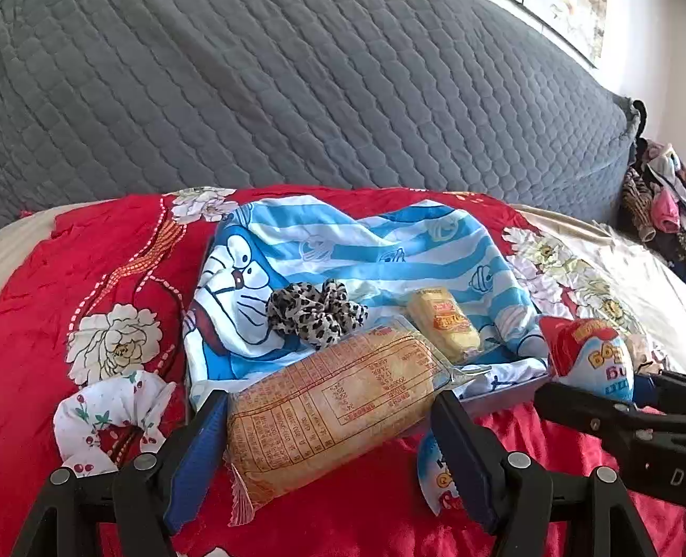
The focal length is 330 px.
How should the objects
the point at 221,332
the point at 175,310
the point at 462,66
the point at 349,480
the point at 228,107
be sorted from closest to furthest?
1. the point at 349,480
2. the point at 221,332
3. the point at 175,310
4. the point at 228,107
5. the point at 462,66

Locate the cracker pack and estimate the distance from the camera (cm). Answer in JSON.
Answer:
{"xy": [330, 411], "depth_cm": 9.5}

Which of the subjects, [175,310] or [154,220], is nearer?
[175,310]

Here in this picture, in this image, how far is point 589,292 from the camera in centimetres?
36.7

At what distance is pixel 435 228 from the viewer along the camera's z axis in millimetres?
363

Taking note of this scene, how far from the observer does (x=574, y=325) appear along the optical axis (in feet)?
0.44

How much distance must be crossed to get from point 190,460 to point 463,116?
0.77 metres

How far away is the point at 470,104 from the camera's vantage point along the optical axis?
24.65 inches

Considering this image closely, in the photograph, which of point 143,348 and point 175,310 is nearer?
point 143,348

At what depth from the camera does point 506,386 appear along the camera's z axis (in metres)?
0.19

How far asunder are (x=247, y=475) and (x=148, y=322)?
7.93 inches

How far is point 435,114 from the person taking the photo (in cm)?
61.3

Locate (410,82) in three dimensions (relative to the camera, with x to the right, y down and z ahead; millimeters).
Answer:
(136, -399, 563)

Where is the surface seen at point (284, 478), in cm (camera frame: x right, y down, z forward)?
(-1.8, 6.1, 8.5)

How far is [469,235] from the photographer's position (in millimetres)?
357

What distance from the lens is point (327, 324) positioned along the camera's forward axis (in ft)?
0.67

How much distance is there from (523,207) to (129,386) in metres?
0.90

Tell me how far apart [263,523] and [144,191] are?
546 mm
